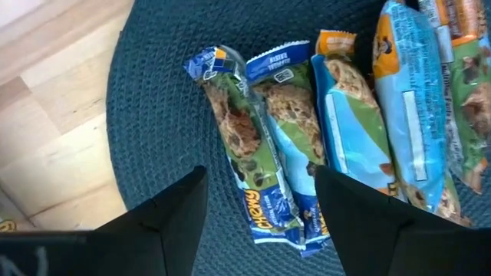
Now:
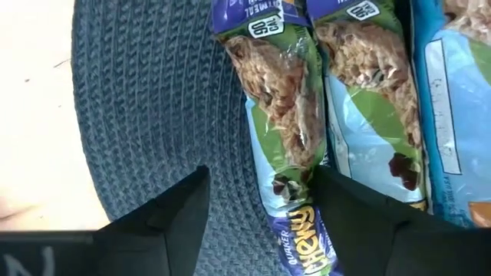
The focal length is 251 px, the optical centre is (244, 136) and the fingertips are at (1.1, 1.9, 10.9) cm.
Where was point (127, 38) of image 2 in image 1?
[143, 85]
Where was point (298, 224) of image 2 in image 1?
[249, 198]
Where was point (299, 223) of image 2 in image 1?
[249, 198]
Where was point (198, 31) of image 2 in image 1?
[188, 81]
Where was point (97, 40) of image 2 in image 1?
[123, 86]
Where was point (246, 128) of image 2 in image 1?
[221, 143]
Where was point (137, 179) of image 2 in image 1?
[147, 178]
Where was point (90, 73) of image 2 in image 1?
[117, 107]
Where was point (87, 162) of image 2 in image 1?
[113, 166]
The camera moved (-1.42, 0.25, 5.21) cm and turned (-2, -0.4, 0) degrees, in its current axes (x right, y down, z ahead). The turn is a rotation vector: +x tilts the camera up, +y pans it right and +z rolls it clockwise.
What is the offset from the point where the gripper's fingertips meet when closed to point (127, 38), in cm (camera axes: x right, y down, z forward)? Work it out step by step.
In image 1: (143, 85)
Lens distortion: small
Corrected for the turn = (143, 85) rotated by (2, 0.4, 0) degrees = (144, 76)
Shift in y = 76 − 38 = 38 px
Pixels from centre = 76 − 136 = -60 px
Depth = (focal length × move down − pixels from centre × move ahead) ÷ shift = (251 × 0.25 − (-60) × 5.21) ÷ 38 = (62.75 − (-312.6)) ÷ 38 = 375.35 ÷ 38 = 9.9 cm
Right of the camera = (x − centre x) × depth ÷ focal length = (127 − 244) × 9.9 ÷ 251 = -4.6 cm
Down from the camera = (y − centre y) × depth ÷ focal length = (38 − 136) × 9.9 ÷ 251 = -3.9 cm
From the fingertips = (right, down, depth) − fingertips = (-4.6, -3.9, 9.9) − (1.1, 1.9, 10.9) = (-5.7, -5.8, -1.0) cm
Would the fingertips close on that exact spot? no
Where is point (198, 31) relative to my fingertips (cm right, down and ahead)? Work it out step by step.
In image 1: (188, 81)
Lens distortion: small
Corrected for the turn = (188, 81) rotated by (2, 0.4, 0) degrees = (189, 72)
Shift in y = 72 − 31 = 41 px
Pixels from centre = 72 − 136 = -64 px
Depth = (focal length × move down − pixels from centre × move ahead) ÷ shift = (251 × 0.25 − (-64) × 5.21) ÷ 41 = (62.75 − (-333.44)) ÷ 41 = 396.19 ÷ 41 = 9.7 cm
Right of the camera = (x − centre x) × depth ÷ focal length = (198 − 244) × 9.7 ÷ 251 = -1.8 cm
Down from the camera = (y − centre y) × depth ÷ focal length = (31 − 136) × 9.7 ÷ 251 = -4.1 cm
From the fingertips = (right, down, depth) − fingertips = (-1.8, -4.1, 9.7) − (1.1, 1.9, 10.9) = (-2.9, -6.0, -1.2) cm
Would the fingertips close on that exact spot? no
